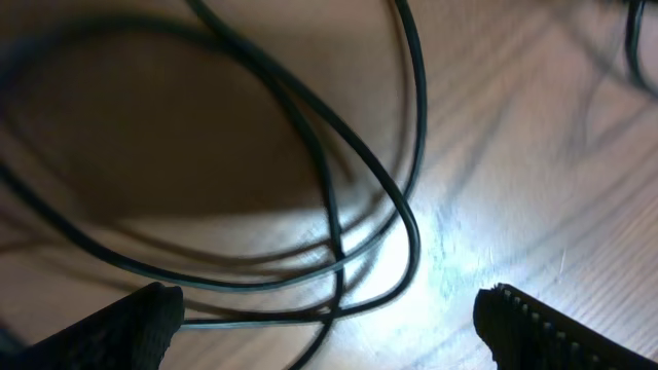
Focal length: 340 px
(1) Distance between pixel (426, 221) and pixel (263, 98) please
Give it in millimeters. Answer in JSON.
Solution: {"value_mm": 96}
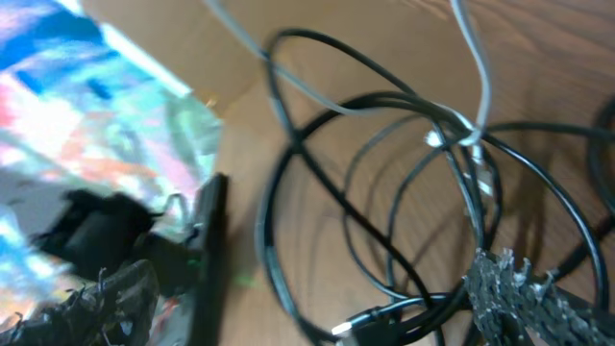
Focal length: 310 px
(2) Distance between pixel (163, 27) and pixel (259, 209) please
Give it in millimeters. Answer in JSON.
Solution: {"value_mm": 568}
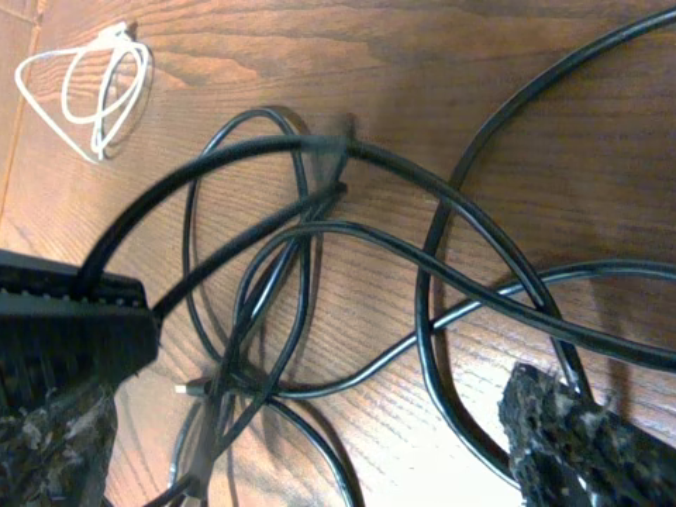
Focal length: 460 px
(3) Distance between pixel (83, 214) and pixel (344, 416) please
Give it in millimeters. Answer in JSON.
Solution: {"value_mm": 364}
